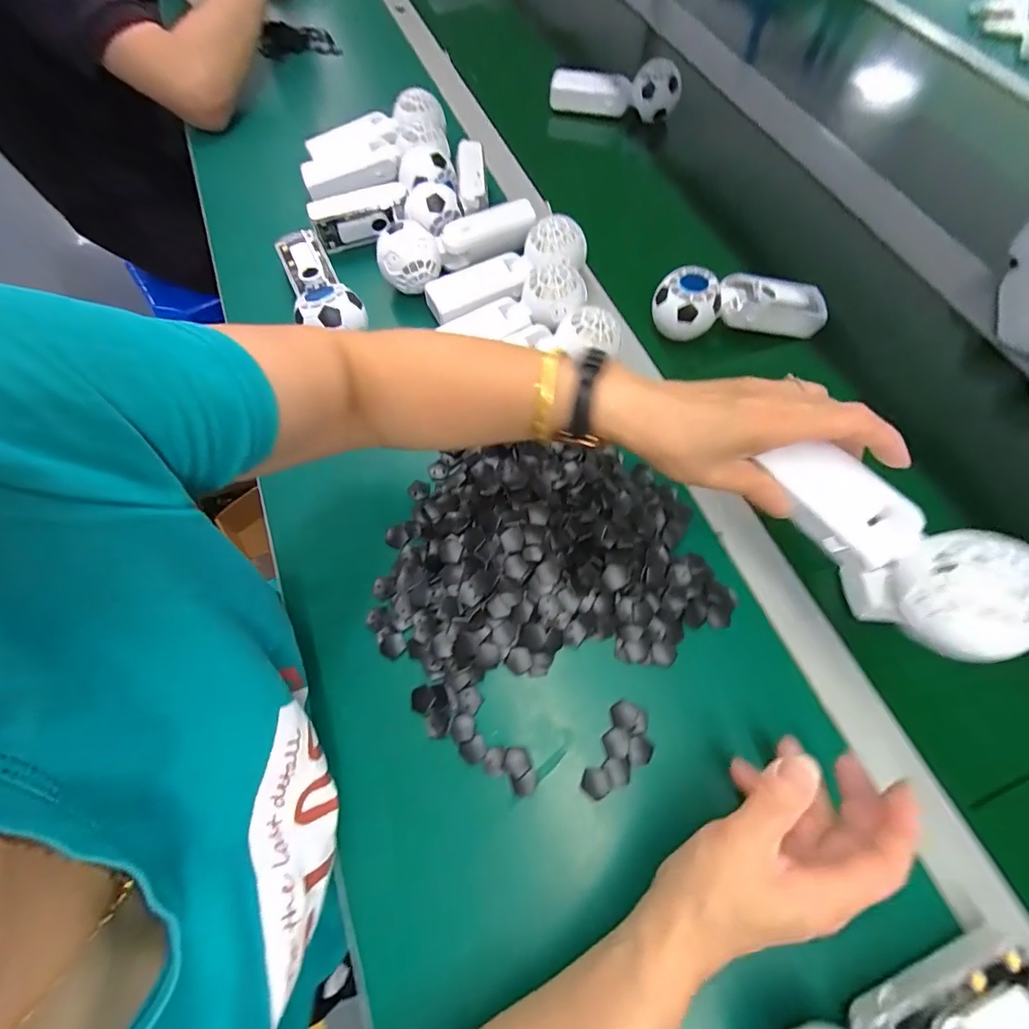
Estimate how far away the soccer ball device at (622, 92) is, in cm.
61.9
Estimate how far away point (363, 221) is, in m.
0.46
